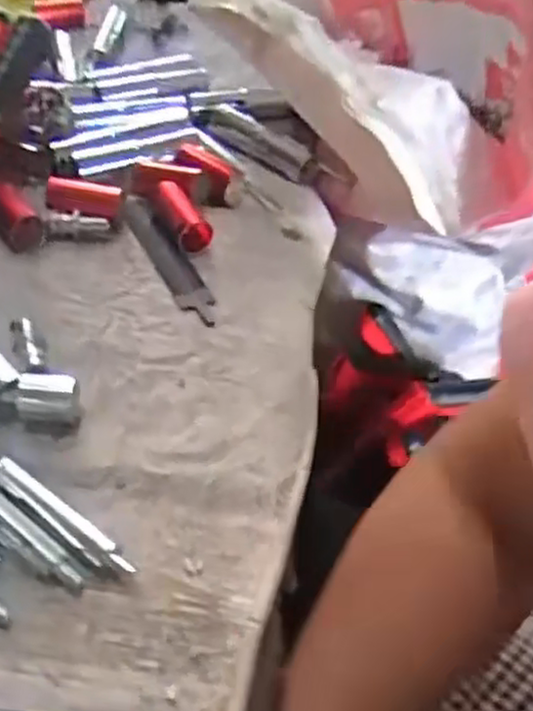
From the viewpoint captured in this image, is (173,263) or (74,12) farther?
(74,12)

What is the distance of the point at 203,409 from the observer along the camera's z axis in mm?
459

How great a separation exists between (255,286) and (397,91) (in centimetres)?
18.5

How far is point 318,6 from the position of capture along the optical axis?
3.079 ft

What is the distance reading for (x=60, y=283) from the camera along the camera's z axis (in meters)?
0.545

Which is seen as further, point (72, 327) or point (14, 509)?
point (72, 327)

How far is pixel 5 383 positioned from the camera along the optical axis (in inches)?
16.88

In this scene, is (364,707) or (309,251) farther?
(309,251)

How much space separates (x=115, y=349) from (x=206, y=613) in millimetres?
207

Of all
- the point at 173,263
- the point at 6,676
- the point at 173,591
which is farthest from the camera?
the point at 173,263

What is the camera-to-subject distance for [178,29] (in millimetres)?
968

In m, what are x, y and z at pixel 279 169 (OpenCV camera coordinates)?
(0.010, -0.172, 0.696)

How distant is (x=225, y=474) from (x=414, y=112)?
1.115 feet

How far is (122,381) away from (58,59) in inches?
21.09

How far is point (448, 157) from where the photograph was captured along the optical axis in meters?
0.608

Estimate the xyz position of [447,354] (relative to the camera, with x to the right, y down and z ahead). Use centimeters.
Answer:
(21.0, 0.0, 87.1)

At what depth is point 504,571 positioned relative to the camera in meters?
0.346

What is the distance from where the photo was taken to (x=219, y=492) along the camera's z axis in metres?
0.411

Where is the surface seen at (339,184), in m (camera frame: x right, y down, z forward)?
(0.065, -0.155, 0.685)

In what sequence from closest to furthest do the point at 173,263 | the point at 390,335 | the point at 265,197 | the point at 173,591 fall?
the point at 173,591
the point at 173,263
the point at 265,197
the point at 390,335

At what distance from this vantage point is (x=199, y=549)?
1.249 feet

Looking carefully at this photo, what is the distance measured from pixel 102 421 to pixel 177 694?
0.582ft

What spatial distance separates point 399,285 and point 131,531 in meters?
0.508
